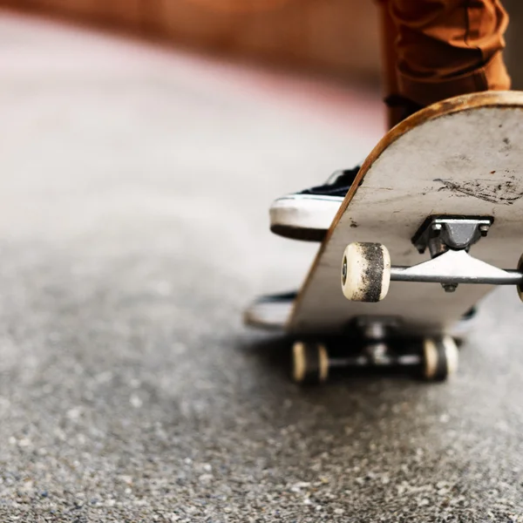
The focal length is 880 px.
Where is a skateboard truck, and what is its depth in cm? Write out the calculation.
Pixel: (376, 352)
Edges: (292, 356), (456, 349)
Apparent size = √((456 - 292)² + (356 - 349)²) = 164 px
Physical size ≈ 21.7 cm
Depth = focal length · physical size / apparent size = 880 · 21.7 / 164 = 116.4 cm
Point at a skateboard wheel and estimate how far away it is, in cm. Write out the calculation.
Pixel: (365, 272)
Edges: (363, 301), (368, 243)
Apparent size = √((368 - 363)² + (301 - 243)²) = 58 px
Physical size ≈ 5.7 cm
Depth = focal length · physical size / apparent size = 880 · 5.7 / 58 = 86.5 cm
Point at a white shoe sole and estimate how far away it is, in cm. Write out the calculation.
Pixel: (303, 215)
Edges: (270, 221), (337, 210)
Apparent size = √((337 - 270)² + (221 - 210)²) = 68 px
Physical size ≈ 7.7 cm
Depth = focal length · physical size / apparent size = 880 · 7.7 / 68 = 99.6 cm
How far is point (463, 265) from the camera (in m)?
0.883
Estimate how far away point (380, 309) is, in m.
1.118
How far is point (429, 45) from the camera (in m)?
0.960
